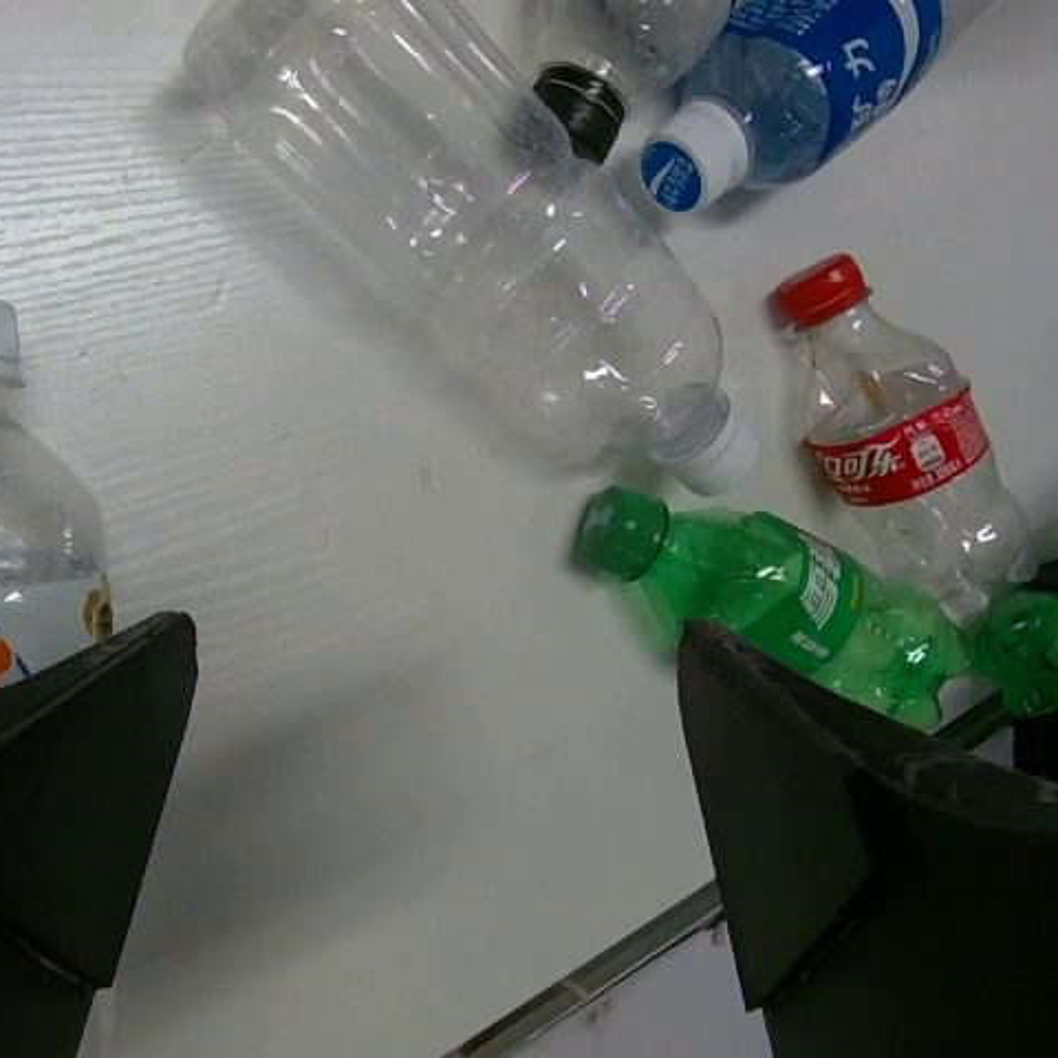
### If the robot grabbed at the view's centre and missed the red-labelled bottle at (893, 428), on which side of the red-labelled bottle at (893, 428) did that attempt land, right or left?
left

### If a banner gradually covered the image from the bottom up, which of the green plastic bottle at (869, 638) or the red-labelled bottle at (893, 428) would be hidden first?
the green plastic bottle

### Is the strip of image to the left of the red-labelled bottle at (893, 428) narrower than the strip to its right?
no

